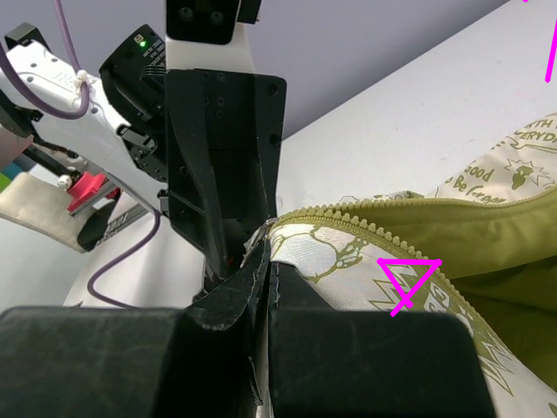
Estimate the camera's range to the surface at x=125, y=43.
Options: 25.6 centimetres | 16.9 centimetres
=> 25.6 centimetres
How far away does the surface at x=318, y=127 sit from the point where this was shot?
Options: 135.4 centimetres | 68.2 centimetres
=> 68.2 centimetres
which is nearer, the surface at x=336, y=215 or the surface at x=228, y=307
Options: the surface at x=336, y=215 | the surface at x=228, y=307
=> the surface at x=228, y=307
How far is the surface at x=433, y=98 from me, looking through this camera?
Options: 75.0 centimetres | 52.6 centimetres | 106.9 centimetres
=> 52.6 centimetres
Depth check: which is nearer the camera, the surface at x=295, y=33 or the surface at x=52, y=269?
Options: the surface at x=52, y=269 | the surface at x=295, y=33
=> the surface at x=295, y=33
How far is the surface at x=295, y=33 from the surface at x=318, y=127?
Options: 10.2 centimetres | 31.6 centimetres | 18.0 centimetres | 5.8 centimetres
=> 18.0 centimetres
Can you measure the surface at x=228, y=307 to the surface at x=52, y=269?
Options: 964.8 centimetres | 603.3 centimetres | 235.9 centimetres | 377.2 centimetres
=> 235.9 centimetres
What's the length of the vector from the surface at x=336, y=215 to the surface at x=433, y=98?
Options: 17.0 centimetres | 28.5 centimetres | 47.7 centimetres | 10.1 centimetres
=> 47.7 centimetres
